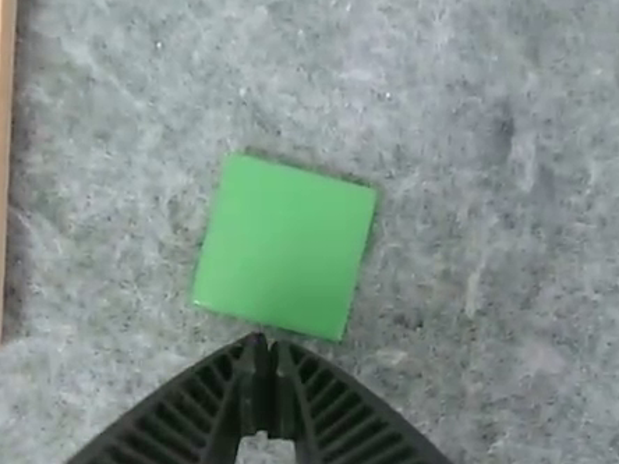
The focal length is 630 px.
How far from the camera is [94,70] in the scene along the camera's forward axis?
0.467 ft

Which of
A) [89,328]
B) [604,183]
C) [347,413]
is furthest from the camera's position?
[604,183]

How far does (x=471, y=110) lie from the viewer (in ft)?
0.514

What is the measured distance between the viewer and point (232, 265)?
14.2 cm

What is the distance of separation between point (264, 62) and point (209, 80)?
0.53 inches

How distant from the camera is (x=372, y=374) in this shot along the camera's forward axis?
0.149m

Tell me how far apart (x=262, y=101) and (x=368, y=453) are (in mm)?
85

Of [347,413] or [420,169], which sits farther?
[420,169]

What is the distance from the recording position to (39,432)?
0.136 meters

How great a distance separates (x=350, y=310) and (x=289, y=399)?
0.039 meters

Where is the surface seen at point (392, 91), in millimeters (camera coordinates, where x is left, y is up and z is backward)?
(-20, 34, -154)

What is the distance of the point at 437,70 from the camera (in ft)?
0.512

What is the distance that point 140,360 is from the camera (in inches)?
5.54

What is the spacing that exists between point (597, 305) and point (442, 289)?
41mm

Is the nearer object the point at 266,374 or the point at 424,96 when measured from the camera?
the point at 266,374

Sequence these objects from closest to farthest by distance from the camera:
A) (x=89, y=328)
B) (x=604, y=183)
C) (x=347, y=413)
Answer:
1. (x=347, y=413)
2. (x=89, y=328)
3. (x=604, y=183)

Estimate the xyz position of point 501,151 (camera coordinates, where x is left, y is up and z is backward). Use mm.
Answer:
(-47, 20, -157)

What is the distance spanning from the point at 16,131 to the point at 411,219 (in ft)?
0.302

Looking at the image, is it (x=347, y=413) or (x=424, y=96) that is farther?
(x=424, y=96)

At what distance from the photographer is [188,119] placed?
145 mm

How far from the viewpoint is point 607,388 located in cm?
15.9

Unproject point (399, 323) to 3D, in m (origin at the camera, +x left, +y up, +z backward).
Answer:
(-0.021, -0.022, -0.151)

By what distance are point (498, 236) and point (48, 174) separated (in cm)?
10.6
